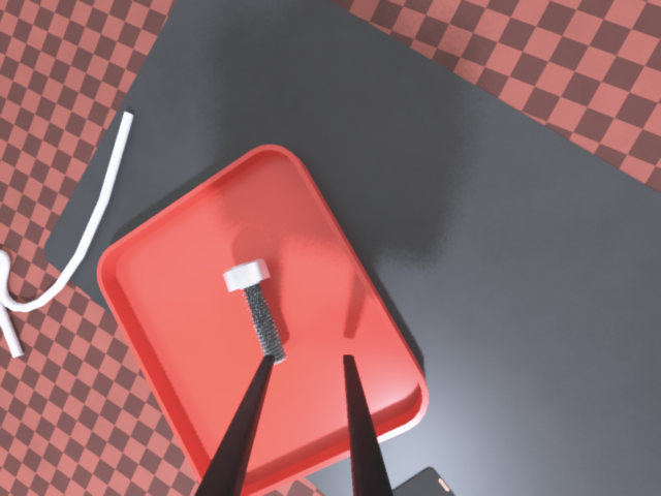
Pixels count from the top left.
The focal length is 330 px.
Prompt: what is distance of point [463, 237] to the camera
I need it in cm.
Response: 16.9 cm

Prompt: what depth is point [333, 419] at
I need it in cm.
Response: 18.2 cm

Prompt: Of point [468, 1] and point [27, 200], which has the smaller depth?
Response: point [468, 1]

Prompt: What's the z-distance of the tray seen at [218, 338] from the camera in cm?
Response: 19.4 cm

